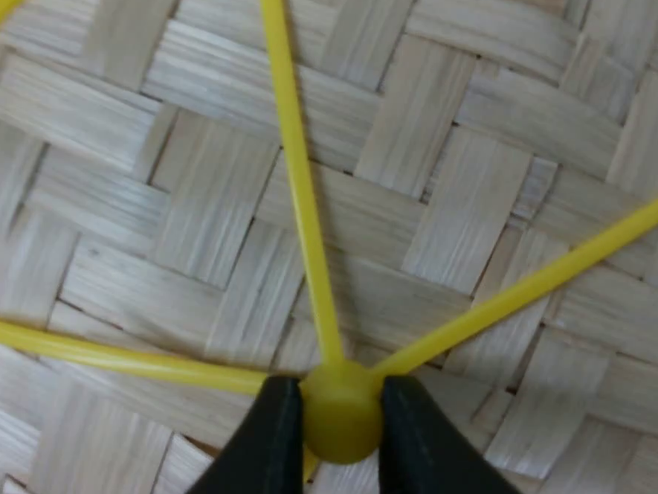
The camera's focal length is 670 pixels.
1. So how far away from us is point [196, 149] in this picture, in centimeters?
around 13.2 centimeters
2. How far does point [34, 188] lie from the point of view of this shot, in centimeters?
around 13.5 centimeters
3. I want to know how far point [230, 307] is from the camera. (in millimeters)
around 130 millimeters
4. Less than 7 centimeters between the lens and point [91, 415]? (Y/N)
N
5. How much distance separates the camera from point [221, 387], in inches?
around 5.0 inches
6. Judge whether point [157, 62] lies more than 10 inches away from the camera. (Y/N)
N
